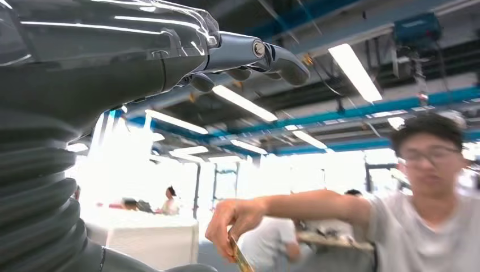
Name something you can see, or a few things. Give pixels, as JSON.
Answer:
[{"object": "thin yellowish card", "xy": [240, 258]}]

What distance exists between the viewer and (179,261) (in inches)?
19.91
